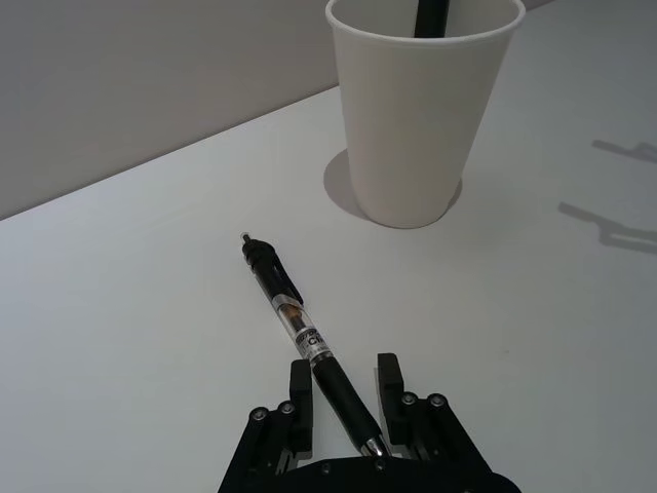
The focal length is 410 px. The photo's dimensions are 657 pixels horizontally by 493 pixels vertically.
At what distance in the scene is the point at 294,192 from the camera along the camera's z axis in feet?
0.859

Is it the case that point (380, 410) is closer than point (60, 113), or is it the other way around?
point (380, 410)

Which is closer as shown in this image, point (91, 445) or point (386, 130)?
point (91, 445)

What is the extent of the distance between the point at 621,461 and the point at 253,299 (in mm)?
157

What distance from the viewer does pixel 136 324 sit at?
0.608 feet

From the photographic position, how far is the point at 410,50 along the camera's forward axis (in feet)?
0.514

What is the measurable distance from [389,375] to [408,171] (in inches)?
3.92

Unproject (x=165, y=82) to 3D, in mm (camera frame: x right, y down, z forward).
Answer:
(-115, -110, 280)

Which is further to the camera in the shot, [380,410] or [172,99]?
[172,99]

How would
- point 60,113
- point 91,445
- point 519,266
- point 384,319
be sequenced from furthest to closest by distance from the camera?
point 60,113 > point 519,266 > point 384,319 > point 91,445

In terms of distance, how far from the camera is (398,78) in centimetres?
16.7

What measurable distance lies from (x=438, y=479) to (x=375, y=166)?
0.476 ft

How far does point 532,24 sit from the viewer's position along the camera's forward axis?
0.469 m

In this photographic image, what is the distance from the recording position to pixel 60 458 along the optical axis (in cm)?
14.1

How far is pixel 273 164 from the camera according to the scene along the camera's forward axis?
28.7 centimetres

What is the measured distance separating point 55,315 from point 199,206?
0.097 m

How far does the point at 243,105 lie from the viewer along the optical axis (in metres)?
0.329

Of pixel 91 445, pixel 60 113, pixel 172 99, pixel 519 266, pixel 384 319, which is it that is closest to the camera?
pixel 91 445

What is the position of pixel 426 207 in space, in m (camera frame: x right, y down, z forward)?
(0.052, -0.018, 0.221)

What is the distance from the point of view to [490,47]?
0.156 m

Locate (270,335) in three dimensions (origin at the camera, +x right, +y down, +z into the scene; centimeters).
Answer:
(-2.7, 4.2, 18.0)

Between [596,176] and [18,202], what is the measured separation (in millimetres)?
382

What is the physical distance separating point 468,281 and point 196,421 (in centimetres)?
13.8
